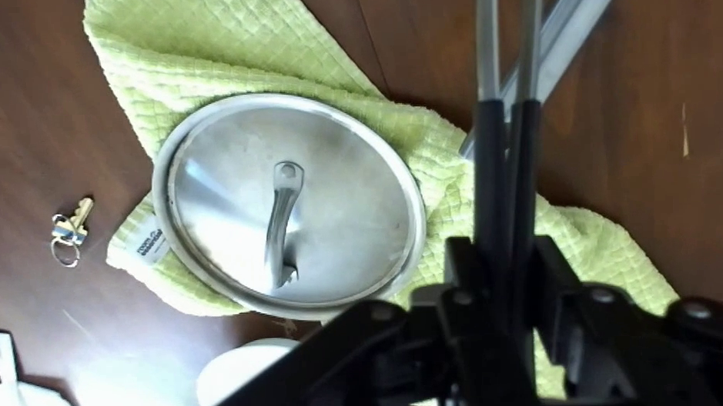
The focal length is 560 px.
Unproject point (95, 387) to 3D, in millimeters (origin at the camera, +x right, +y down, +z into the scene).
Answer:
(-260, 182, 570)

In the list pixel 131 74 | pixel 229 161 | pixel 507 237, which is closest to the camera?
pixel 507 237

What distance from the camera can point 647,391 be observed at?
0.09 m

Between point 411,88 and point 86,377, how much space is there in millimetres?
433

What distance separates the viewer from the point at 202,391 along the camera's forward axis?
53.7 cm

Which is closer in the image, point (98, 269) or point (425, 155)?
point (425, 155)

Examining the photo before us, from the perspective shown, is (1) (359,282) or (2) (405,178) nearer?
(2) (405,178)

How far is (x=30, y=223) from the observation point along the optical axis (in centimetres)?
45.5

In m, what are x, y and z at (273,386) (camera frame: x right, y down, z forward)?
(-0.015, 0.032, 0.098)

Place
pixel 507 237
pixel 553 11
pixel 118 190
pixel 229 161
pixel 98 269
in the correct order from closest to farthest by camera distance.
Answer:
1. pixel 507 237
2. pixel 553 11
3. pixel 229 161
4. pixel 118 190
5. pixel 98 269

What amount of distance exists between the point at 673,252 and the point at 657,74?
0.16m

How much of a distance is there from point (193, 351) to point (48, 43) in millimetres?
289

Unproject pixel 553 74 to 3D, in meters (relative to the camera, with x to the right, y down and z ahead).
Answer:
(0.086, -0.058, 0.249)

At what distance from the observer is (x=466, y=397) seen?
0.09 m

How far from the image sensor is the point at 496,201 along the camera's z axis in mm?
159

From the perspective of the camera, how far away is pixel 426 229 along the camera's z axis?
40.0cm

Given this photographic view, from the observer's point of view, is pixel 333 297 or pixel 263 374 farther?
pixel 333 297

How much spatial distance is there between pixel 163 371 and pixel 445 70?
0.39m

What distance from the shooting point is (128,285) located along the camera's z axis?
1.597 feet

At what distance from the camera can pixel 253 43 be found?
1.151ft

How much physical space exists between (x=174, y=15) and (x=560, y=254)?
28.7 centimetres

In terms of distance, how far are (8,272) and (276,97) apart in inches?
11.83

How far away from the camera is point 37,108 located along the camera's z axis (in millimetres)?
396
